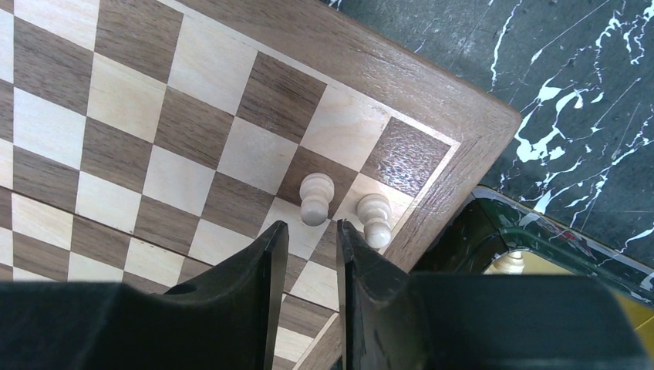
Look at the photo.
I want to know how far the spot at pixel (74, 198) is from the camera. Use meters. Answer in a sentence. The spot at pixel (74, 198) is at a depth of 0.170 m.
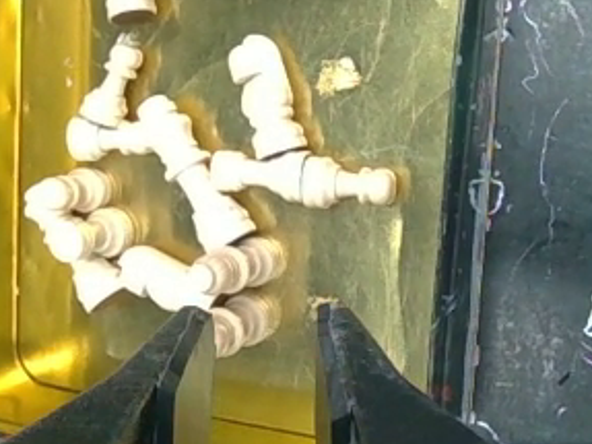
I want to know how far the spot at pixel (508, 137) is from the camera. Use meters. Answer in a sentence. The spot at pixel (508, 137) is at a depth of 0.270 m.
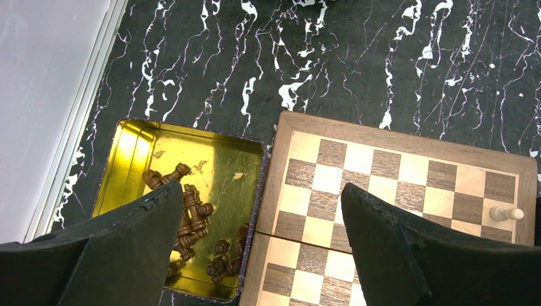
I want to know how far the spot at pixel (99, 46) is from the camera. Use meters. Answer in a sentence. The spot at pixel (99, 46) is at a depth of 0.391 m.
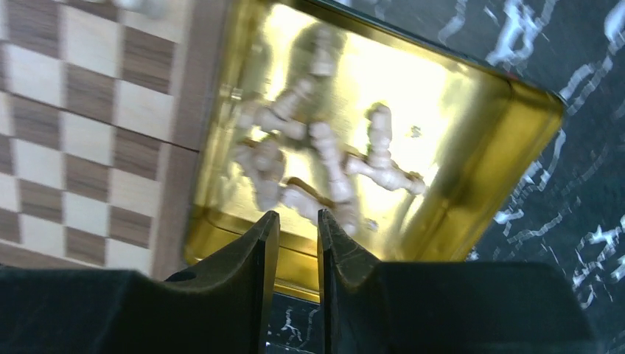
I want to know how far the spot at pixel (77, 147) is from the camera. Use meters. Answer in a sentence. The spot at pixel (77, 147) is at a depth of 0.200 m.
